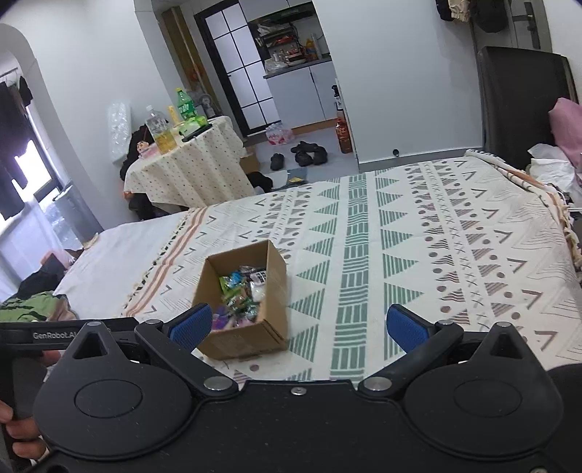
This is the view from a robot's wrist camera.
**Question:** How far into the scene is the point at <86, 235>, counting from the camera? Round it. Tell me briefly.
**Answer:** Measured from the camera, the point at <86, 235> is 196 cm away.

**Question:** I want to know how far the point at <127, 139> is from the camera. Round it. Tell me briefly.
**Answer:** The point at <127, 139> has a depth from the camera of 160 cm.

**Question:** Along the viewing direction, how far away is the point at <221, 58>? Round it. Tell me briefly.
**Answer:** In this image, the depth of the point at <221, 58> is roughly 283 cm.

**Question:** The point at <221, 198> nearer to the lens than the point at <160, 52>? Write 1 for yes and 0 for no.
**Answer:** 1

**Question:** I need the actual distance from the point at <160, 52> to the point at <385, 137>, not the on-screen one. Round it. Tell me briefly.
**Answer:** The distance of the point at <160, 52> from the point at <385, 137> is about 177 cm.

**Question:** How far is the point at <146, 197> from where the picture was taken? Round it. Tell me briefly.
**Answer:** From the lens, the point at <146, 197> is about 148 cm away.

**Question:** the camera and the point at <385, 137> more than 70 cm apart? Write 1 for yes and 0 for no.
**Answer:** 1

